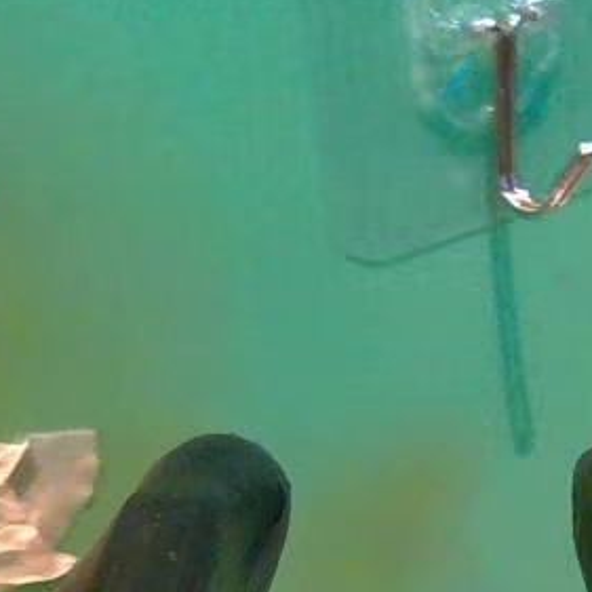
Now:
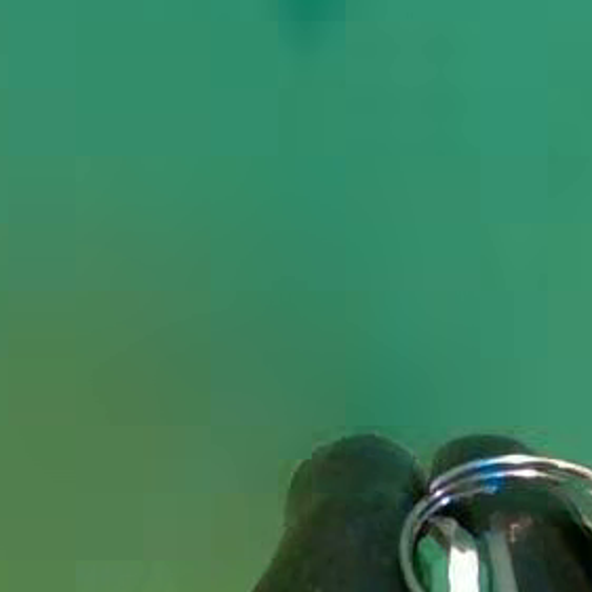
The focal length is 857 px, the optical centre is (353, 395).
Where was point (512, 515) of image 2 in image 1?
on the gripper
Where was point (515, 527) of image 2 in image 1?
on the gripper
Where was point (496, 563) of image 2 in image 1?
on the gripper
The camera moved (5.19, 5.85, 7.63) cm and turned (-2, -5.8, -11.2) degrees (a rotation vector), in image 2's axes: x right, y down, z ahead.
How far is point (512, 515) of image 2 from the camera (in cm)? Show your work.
Same point in image 1: it moves with the camera, so can't triangulate
Estimated depth ≈ 7.8 cm
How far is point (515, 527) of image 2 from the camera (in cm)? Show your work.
Same point in image 1: it moves with the camera, so can't triangulate
Estimated depth ≈ 7.6 cm
